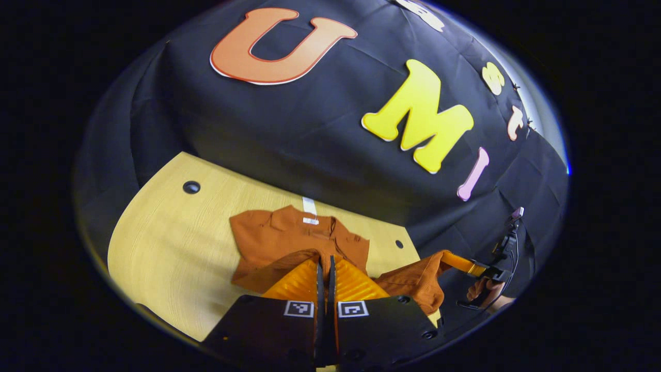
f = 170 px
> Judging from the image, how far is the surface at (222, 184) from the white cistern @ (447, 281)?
I can't tell, because I don't see any white cistern.
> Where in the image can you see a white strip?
(310, 206)
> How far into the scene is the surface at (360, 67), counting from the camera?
Approx. 0.268 m
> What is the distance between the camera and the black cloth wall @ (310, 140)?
Approx. 0.383 m
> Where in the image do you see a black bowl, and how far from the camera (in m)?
There isn't a black bowl in this view.
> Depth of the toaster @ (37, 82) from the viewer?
I can't see the toaster here.
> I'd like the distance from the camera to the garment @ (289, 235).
Approx. 0.416 m
